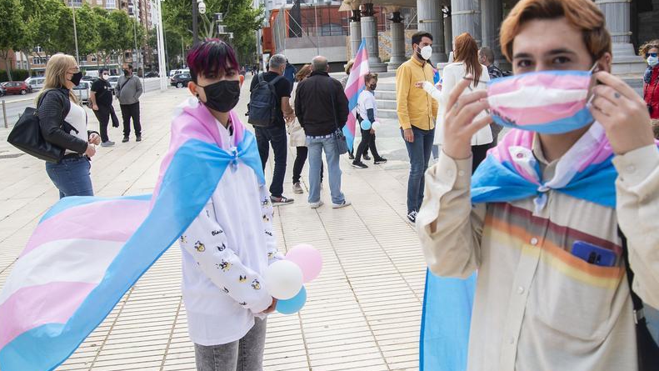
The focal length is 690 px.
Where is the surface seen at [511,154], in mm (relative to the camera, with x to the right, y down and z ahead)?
(472, -80, 1752)

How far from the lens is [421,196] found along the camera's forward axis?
26.5 feet

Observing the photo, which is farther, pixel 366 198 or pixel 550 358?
pixel 366 198

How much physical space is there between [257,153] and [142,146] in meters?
14.7

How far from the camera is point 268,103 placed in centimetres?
929

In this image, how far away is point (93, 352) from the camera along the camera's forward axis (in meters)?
5.08

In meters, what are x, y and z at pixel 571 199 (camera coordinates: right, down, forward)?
(0.58, 0.03, 1.62)

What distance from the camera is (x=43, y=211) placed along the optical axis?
998 cm

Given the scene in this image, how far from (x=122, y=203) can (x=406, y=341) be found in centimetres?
238

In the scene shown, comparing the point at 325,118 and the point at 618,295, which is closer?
the point at 618,295

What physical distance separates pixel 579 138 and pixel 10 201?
11.0 meters

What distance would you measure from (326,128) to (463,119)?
7.30 metres

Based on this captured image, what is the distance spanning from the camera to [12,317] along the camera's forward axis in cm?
295

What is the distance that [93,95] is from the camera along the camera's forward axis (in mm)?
16750

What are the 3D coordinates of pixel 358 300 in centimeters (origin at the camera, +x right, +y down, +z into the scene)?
(24, 94, 569)

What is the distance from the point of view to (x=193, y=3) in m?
29.1

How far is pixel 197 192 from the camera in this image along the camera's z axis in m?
2.77

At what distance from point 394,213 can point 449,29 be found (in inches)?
1420

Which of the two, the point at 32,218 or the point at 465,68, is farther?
the point at 32,218

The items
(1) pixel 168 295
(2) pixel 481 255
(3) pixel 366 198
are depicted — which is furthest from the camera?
(3) pixel 366 198

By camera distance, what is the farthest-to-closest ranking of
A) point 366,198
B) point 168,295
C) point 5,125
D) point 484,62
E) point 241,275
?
point 5,125, point 366,198, point 484,62, point 168,295, point 241,275

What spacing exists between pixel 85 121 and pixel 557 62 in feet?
17.2

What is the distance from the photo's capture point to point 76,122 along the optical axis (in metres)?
5.99
